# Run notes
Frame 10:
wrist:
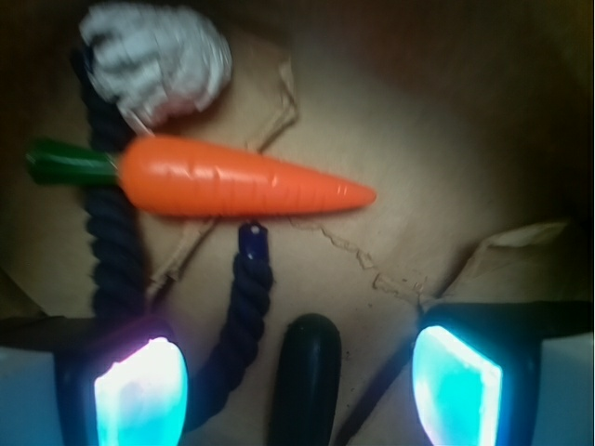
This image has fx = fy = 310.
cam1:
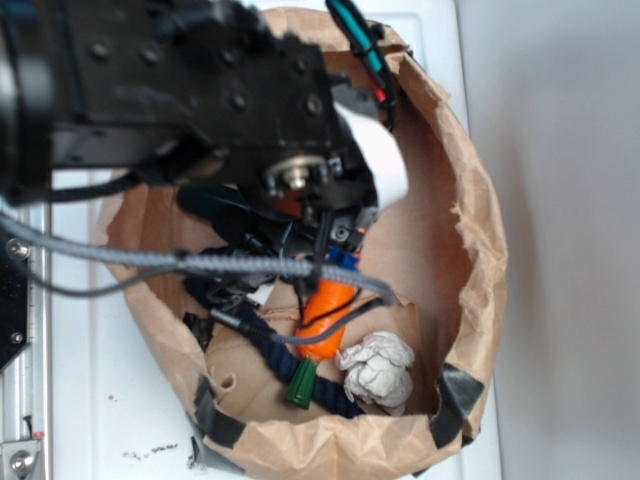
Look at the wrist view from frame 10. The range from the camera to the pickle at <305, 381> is 12.8 centimeters.
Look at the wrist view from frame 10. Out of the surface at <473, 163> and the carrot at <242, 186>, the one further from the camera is the surface at <473, 163>.
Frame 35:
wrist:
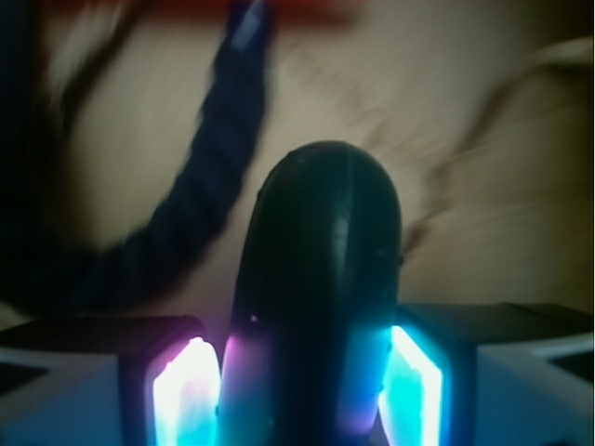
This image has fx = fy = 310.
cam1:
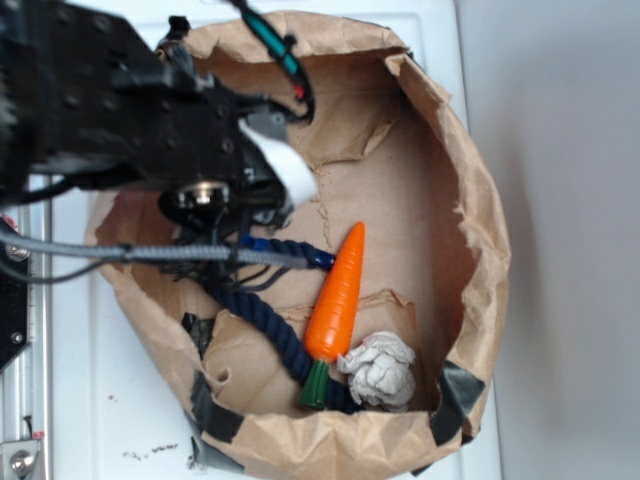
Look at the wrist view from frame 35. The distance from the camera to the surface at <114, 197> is 9.4 centimeters.
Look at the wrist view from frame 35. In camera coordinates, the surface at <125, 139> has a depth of 9.5 centimeters.
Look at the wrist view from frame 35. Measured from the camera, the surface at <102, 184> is 9.3 centimeters away.
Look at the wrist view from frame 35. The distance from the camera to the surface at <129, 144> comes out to 9.5 centimeters.
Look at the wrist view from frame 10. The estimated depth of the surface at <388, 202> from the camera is 15.1 centimeters.
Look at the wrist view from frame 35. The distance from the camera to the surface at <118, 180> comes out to 9.4 centimeters.
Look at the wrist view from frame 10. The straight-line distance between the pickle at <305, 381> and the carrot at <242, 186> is 8.6 centimeters.
